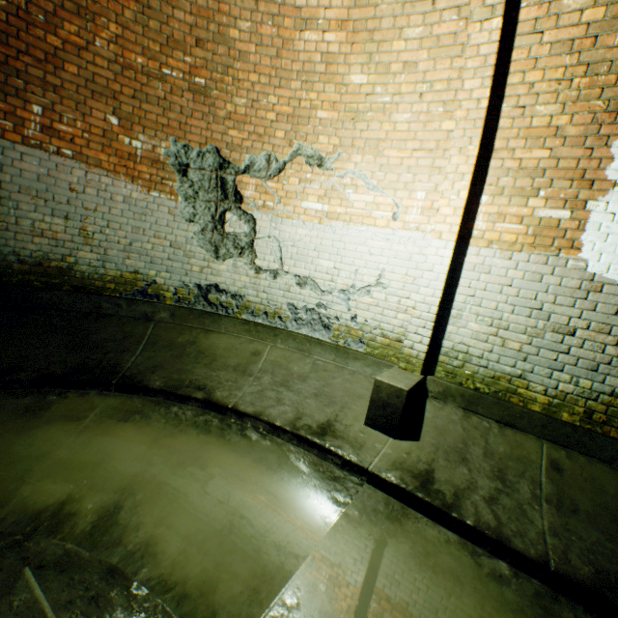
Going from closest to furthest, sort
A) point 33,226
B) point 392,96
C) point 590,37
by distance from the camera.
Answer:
1. point 590,37
2. point 392,96
3. point 33,226

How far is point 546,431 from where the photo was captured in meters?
3.07

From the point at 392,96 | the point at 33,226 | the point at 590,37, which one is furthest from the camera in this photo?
the point at 33,226

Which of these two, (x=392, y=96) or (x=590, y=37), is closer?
(x=590, y=37)

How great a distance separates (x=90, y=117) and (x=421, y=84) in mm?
3948

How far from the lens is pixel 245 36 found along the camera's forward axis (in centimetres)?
361

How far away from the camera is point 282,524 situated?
2.02 metres

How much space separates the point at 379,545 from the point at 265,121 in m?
4.68

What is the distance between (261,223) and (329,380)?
241 cm

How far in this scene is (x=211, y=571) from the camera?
64.4 inches

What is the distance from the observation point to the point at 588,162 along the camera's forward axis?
114 inches

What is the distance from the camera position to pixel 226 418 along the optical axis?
315 cm

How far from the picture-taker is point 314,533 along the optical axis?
6.57 ft

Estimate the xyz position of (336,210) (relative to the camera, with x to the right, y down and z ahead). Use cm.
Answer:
(37, -134, 418)

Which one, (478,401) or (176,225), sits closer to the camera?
(478,401)

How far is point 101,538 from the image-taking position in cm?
169

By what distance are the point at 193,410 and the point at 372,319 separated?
239 centimetres

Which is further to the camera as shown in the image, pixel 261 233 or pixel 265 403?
pixel 261 233

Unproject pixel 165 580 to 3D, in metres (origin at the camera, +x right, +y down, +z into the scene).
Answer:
(-0.72, 1.36, 1.54)

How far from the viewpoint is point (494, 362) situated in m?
3.39

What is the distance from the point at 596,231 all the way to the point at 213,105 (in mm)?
4566

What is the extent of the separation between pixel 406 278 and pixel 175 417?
119 inches

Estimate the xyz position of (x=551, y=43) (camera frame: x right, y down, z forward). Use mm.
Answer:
(2138, -2334, 2721)
